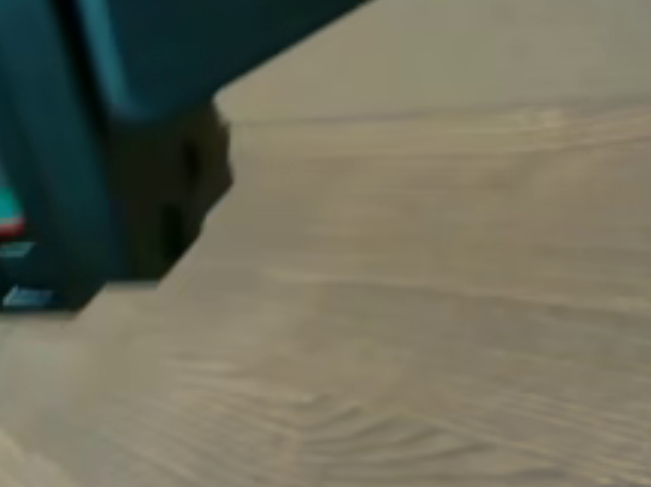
Input: Do you think the surface at (343,367) or the surface at (364,231) is closer to the camera?
Output: surface at (343,367)
Input: Do you think the surface at (237,412) or the surface at (489,449) is closer to the camera?
Output: surface at (489,449)
Input: Do you think the surface at (16,52) or the surface at (274,449) is closer to the camera?
Output: surface at (16,52)
Input: How long would a straight line from the surface at (343,367) to the surface at (604,137) be in meters? Just the number.
Output: 0.210
